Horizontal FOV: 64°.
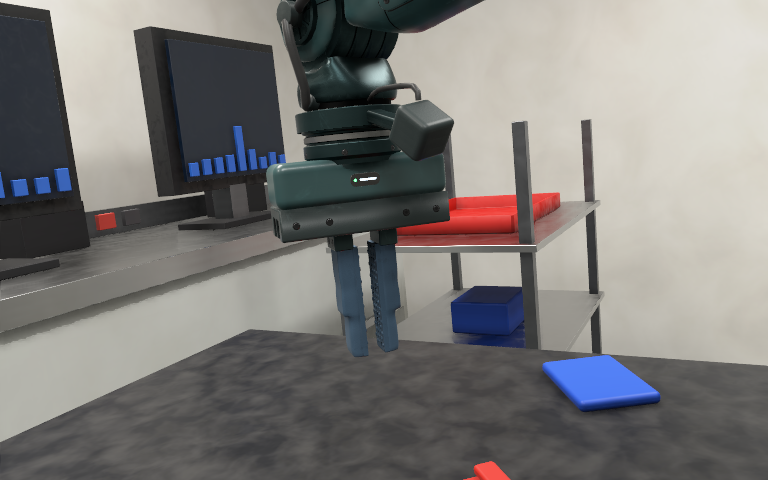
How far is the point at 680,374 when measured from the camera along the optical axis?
735 mm

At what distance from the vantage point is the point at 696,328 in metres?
2.76

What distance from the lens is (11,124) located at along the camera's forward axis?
137.0 centimetres

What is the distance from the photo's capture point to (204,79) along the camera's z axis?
6.191 feet

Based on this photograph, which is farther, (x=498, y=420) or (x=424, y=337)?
(x=424, y=337)

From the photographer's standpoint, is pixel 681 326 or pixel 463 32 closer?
pixel 681 326

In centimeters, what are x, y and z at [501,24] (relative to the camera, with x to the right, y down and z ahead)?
(55.7, -102.1, 293.3)

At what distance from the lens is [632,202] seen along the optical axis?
9.175 ft

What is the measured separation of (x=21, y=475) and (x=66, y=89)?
72.63 inches

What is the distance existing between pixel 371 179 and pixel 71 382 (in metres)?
1.17

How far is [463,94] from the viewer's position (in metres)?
3.08

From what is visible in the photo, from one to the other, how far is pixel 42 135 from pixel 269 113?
847 mm

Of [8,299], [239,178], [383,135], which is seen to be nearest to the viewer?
[383,135]

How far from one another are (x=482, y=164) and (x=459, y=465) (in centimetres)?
262.1

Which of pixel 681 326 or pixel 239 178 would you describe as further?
pixel 681 326

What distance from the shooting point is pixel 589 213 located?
7.085ft

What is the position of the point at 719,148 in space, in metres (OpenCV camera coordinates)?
(1.408, -0.384, 2.599)

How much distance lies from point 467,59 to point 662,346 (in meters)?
1.64

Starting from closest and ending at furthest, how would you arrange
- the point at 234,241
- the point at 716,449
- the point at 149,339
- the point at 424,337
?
the point at 716,449 < the point at 149,339 < the point at 234,241 < the point at 424,337

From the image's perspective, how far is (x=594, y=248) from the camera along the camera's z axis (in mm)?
2172

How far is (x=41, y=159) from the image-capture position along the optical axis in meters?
1.43

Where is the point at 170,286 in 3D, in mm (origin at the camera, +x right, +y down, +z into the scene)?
(-529, 115, 1535)

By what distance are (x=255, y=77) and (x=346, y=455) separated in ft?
5.61
